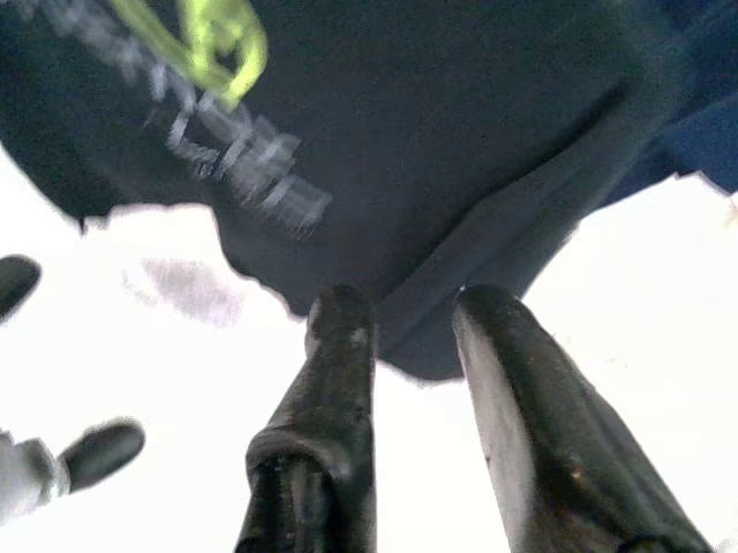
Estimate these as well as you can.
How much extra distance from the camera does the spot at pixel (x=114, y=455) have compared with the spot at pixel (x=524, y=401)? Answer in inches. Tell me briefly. About 21.9 in.
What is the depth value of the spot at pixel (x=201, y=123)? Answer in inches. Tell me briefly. It's about 10.8 in away.
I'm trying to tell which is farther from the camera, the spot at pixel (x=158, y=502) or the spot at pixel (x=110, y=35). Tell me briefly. It would be the spot at pixel (x=158, y=502).
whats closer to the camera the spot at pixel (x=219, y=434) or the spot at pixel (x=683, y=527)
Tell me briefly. Closer: the spot at pixel (x=683, y=527)
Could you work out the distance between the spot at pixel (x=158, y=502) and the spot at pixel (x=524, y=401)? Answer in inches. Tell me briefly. Roughly 28.7 in in a straight line.
